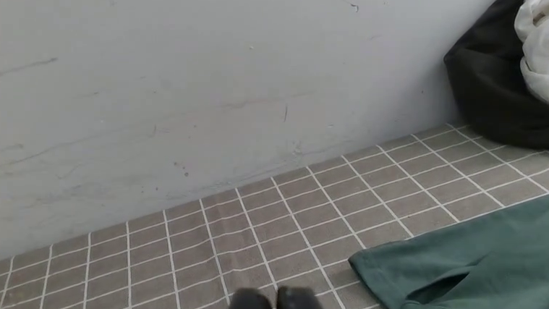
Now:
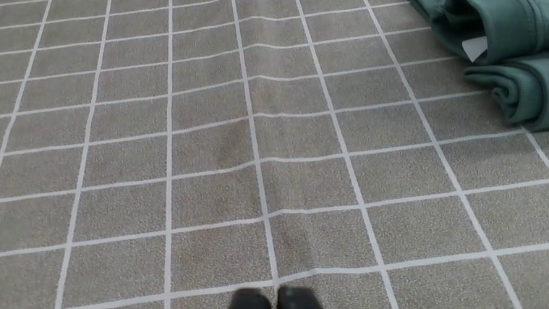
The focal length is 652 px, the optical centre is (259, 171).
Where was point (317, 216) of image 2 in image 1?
out of view
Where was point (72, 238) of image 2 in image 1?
out of view
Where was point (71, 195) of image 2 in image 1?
out of view
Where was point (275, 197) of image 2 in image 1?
out of view
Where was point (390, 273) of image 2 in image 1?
out of view
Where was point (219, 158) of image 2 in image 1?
out of view
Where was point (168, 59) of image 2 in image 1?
out of view
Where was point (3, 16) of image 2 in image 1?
out of view
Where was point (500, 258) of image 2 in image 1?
out of view
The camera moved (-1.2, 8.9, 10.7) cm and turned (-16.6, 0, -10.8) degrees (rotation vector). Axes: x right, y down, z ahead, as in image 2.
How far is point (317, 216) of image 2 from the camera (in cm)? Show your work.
Same point in image 1: out of view, so can't triangulate
Depth by eye ≈ 31.5 cm
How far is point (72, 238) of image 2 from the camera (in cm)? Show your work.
Same point in image 1: out of view, so can't triangulate
Depth by eye ≈ 31.9 cm
